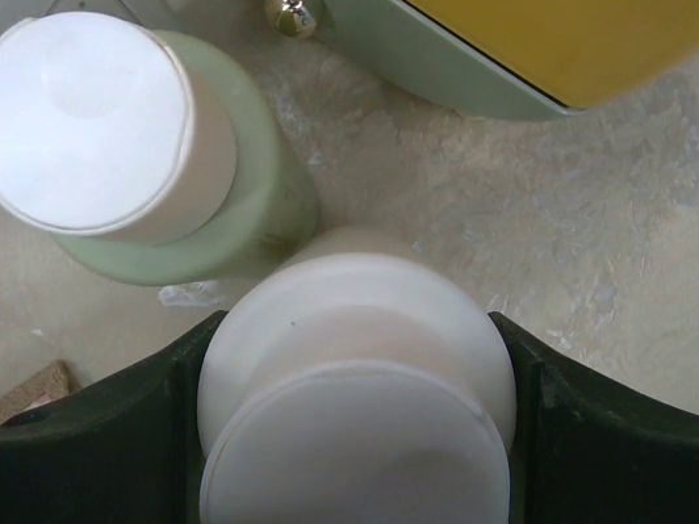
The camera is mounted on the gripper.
Q: Quick one: depth of the spot at (371, 420) (millimetres)? No need to be exact. Reply in plain English.
A: I'd estimate 81 mm.
Q: When you look at this picture and think about how far things are from the camera, which would you say is nearer, the spot at (422, 121) or the spot at (628, 26)? Reply in plain English.
A: The spot at (628, 26), it seems.
Q: Okay, how far behind the spot at (581, 448) does the spot at (564, 163) sit (millimetres)? No need to be exact. Reply in plain English.
A: The spot at (564, 163) is farther by 174 mm.
